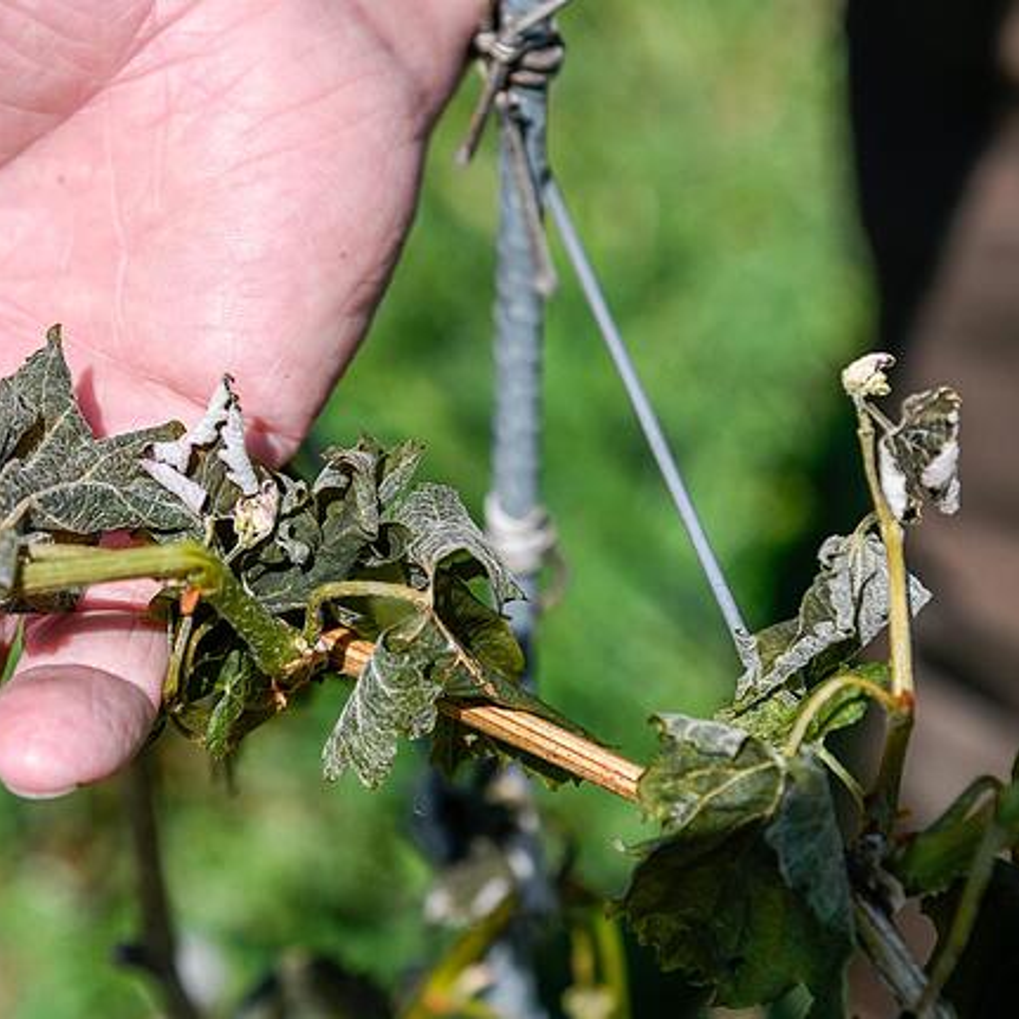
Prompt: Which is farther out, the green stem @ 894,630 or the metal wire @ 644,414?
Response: The metal wire.

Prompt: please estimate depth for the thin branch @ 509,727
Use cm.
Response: ~34.0 centimeters.

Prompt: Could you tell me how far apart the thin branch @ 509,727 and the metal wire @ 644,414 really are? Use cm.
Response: ~8.5 centimeters.

